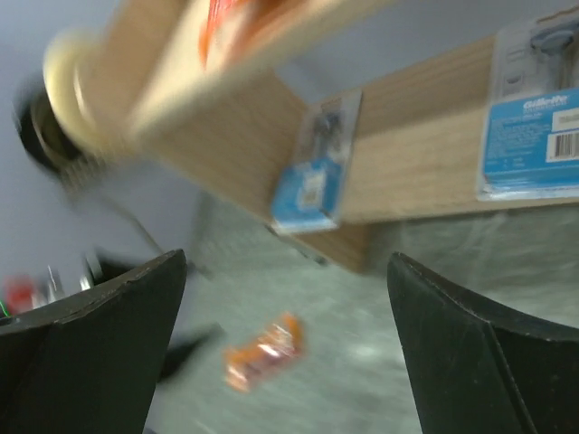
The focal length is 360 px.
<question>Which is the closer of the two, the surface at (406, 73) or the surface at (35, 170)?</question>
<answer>The surface at (406, 73)</answer>
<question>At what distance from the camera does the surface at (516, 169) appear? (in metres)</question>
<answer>0.269 m</answer>
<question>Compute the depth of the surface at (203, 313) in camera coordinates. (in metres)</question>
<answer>0.860 m</answer>
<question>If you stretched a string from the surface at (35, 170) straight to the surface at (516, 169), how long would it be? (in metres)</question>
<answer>0.860 m</answer>
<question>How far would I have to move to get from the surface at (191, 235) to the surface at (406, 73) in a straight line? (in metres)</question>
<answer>0.756 m</answer>
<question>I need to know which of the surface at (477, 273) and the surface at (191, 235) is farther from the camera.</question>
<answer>The surface at (191, 235)</answer>
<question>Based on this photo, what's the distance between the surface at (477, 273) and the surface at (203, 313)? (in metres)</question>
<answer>0.625 m</answer>
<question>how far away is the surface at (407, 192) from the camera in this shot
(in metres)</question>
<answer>0.354 m</answer>
